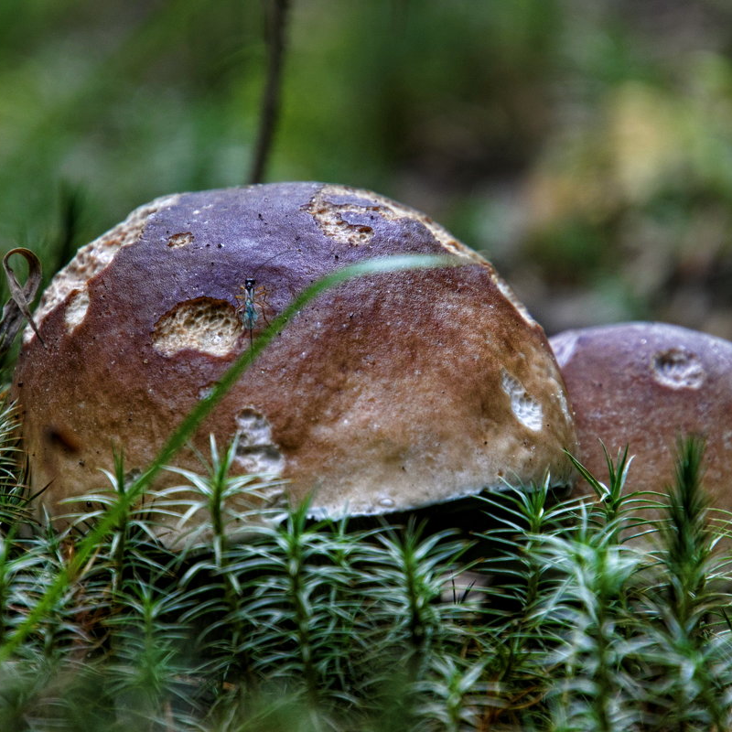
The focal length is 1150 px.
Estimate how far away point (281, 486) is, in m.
0.205
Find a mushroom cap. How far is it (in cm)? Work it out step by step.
Location: (317, 381)
Endpoints: (26, 333), (563, 385)
Apparent size = √((563 − 26)² + (385 − 333)²) = 540 px
True size ≈ 10.2 cm
Distance from the camera = focal length × true size ÷ apparent size = 1150 × 10.2 ÷ 540 = 21.7 cm
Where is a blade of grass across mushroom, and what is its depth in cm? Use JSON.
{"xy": [194, 423], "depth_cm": 19.4}
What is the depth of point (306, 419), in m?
0.209
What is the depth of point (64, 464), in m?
0.215
